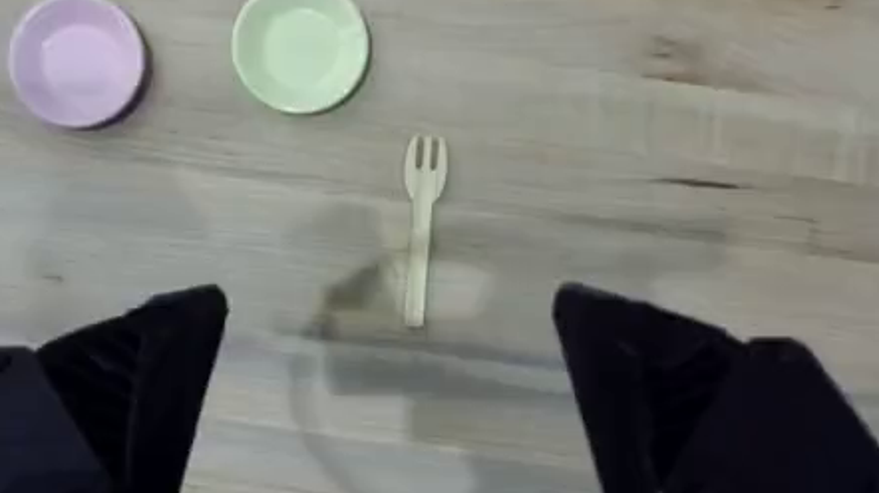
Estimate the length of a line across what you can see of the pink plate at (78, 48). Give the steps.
True size ≈ 8.0 cm
Opposite edges: (8, 60), (144, 60)
Apparent size = 144 - 8 = 136 px
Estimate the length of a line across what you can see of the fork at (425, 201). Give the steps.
True size ≈ 11.0 cm
Opposite edges: (425, 136), (425, 321)
Apparent size = 321 - 136 = 185 px
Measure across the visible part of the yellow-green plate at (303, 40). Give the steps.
True size ≈ 7.9 cm
Opposite edges: (233, 44), (368, 44)
Apparent size = 368 - 233 = 135 px
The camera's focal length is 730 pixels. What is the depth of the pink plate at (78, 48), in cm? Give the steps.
Depth = focal length * true size / apparent size = 730 * 8.0 / 136 = 42.9 cm
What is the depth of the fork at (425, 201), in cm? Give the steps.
Depth = focal length * true size / apparent size = 730 * 11.0 / 185 = 43.4 cm
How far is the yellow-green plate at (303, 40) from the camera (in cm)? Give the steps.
Depth = focal length * true size / apparent size = 730 * 7.9 / 135 = 42.7 cm
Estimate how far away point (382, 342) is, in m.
0.43
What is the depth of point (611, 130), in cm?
43.2
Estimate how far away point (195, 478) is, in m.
0.44
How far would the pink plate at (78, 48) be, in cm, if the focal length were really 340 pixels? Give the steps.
Depth = focal length * true size / apparent size = 340 * 8.0 / 136 = 20.0 cm
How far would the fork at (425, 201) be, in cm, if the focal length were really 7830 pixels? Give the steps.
Depth = focal length * true size / apparent size = 7830 * 11.0 / 185 = 465.6 cm
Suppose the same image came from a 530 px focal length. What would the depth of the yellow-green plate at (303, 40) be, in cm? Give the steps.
Depth = focal length * true size / apparent size = 530 * 7.9 / 135 = 31.0 cm
